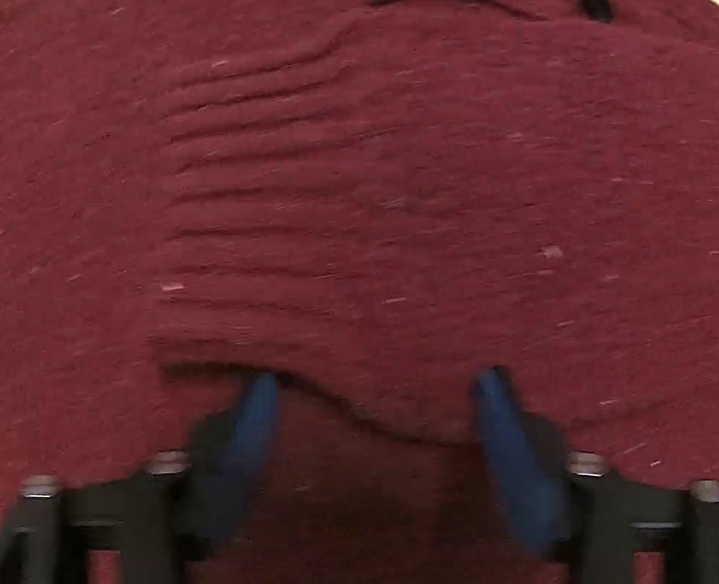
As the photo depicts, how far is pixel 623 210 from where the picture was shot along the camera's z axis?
0.137 metres

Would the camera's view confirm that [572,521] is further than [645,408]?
No

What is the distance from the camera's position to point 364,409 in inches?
4.79

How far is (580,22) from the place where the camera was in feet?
0.479

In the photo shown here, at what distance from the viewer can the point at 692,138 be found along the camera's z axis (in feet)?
0.472

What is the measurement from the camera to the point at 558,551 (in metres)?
0.069

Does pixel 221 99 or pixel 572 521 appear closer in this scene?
pixel 572 521

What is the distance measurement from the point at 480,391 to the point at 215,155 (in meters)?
0.101

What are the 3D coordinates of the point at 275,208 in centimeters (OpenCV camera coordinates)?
(-2.4, -2.3, 12.6)

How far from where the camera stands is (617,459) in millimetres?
130

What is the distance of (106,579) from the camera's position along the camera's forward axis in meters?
0.107

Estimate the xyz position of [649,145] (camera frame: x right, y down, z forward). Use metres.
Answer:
(0.110, -0.054, 0.142)

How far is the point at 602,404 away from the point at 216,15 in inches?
7.34

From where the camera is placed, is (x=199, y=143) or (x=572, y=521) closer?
(x=572, y=521)

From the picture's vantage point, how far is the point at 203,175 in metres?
0.125

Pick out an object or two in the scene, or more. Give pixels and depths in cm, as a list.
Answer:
- maroon knit sweater (370,171): 12.9 cm
- dark button (594,4): 15.2 cm

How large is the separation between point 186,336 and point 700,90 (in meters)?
0.225
